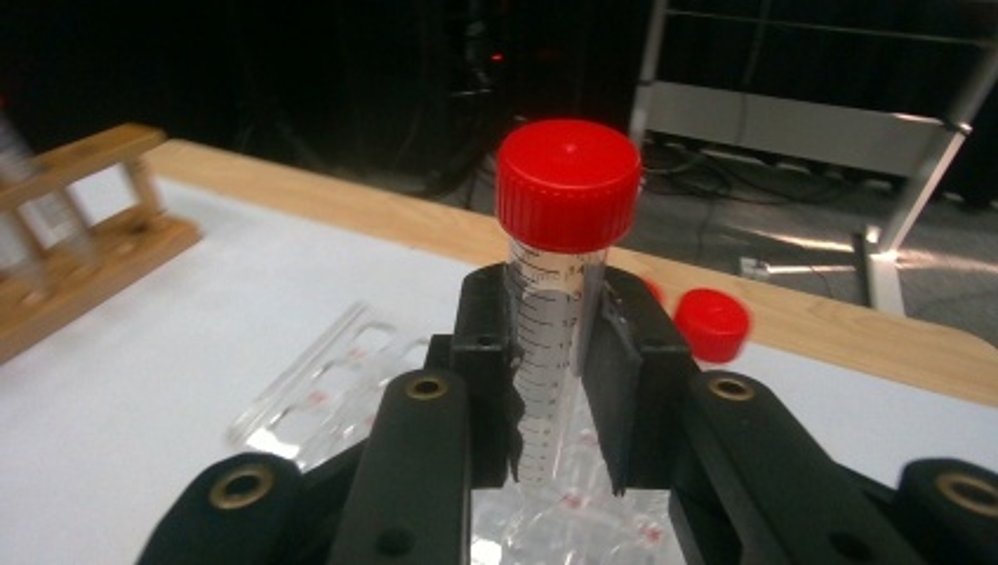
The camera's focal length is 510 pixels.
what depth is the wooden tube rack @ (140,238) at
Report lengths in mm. The camera is 366mm from the wooden tube rack @ (140,238).
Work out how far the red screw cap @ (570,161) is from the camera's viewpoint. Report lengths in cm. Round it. Its depth is about 6cm.
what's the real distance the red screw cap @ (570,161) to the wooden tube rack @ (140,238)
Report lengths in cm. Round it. 41cm
